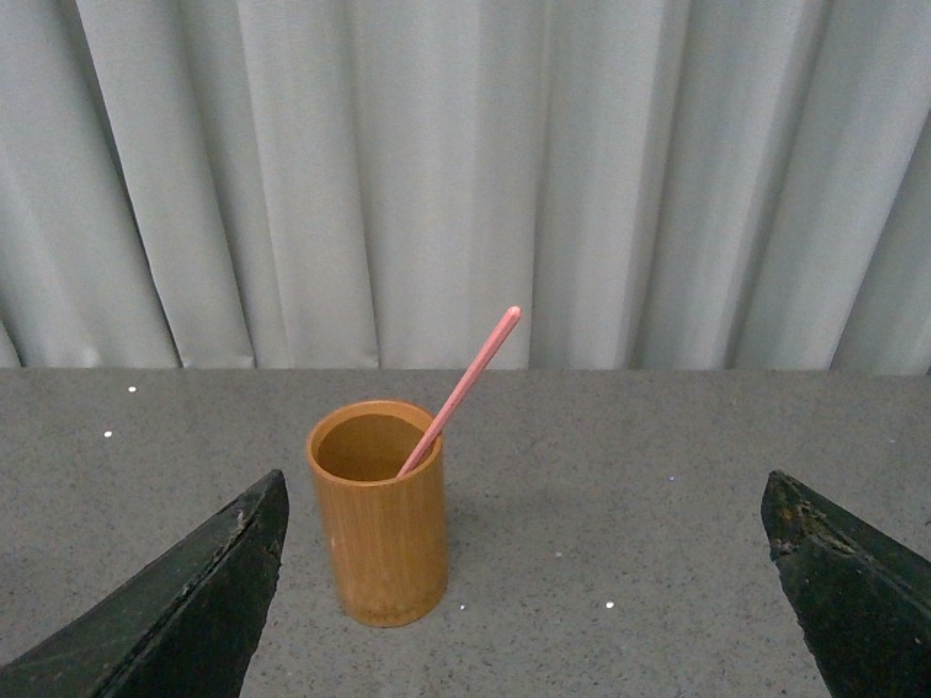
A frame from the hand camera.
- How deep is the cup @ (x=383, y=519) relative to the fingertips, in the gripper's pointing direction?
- 162 millimetres
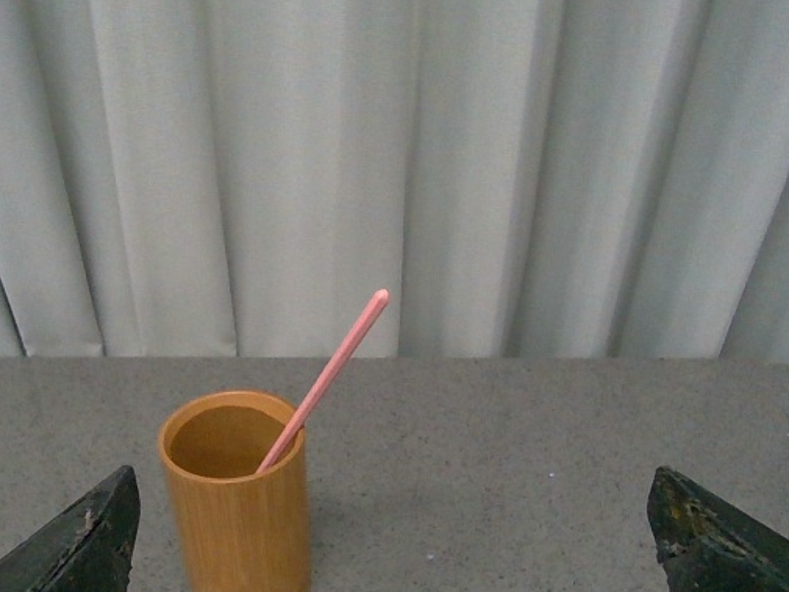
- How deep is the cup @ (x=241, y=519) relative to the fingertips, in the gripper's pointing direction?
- 161 millimetres
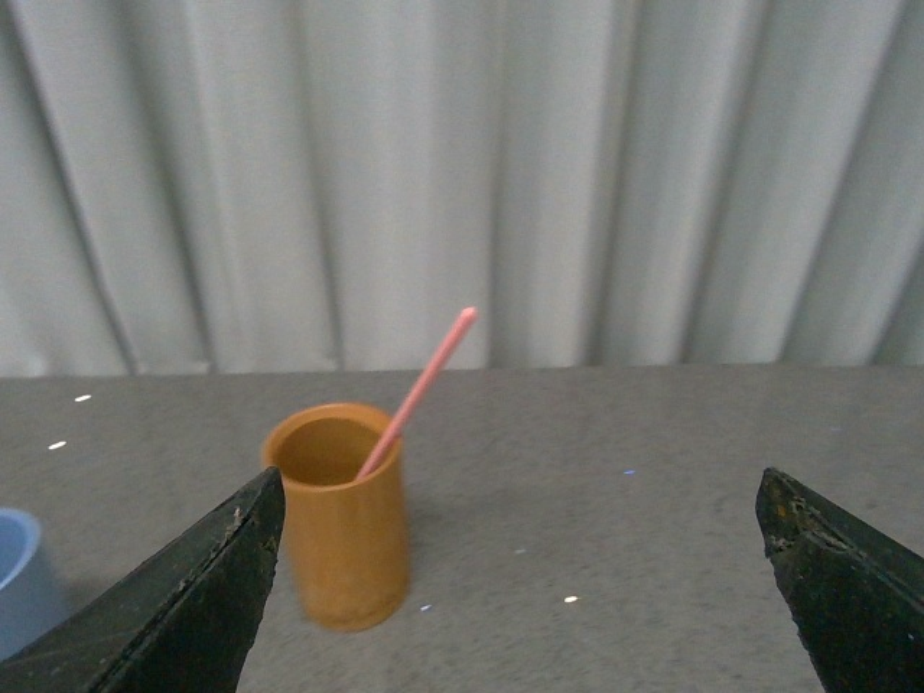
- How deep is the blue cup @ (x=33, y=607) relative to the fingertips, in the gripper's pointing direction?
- 118 millimetres
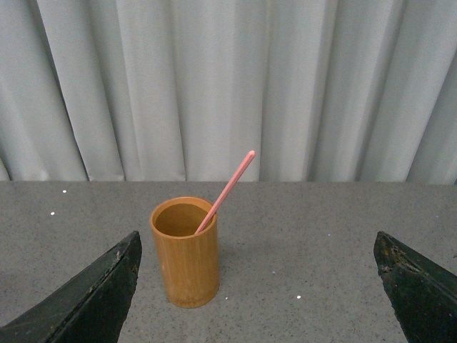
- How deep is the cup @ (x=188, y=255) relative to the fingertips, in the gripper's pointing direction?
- 162 millimetres
